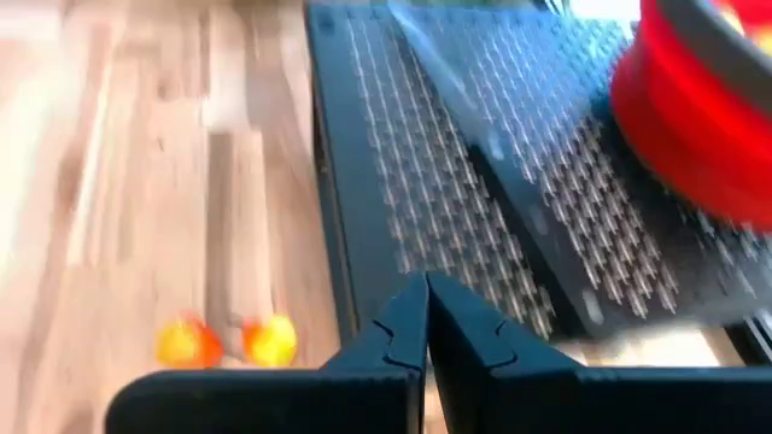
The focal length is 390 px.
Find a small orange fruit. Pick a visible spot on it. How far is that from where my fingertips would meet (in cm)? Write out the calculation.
Where the fingertips would meet: pixel (431, 283), depth: about 10.9 cm
Small orange fruit: pixel (269, 338), depth: about 23.7 cm
Forward = object depth - fingertip depth = 23.7 - 10.9 = 12.8 cm
Right of the fingertips: about -8.6 cm
Down from the fingertips: about 5.5 cm
Total distance = sqrt(forward^2 + right^2 + down^2) = sqrt(12.8^2 + (-8.6)^2 + 5.5^2) = 16.4 cm
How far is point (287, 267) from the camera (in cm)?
28.7
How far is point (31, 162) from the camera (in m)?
0.29
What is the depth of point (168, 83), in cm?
35.2
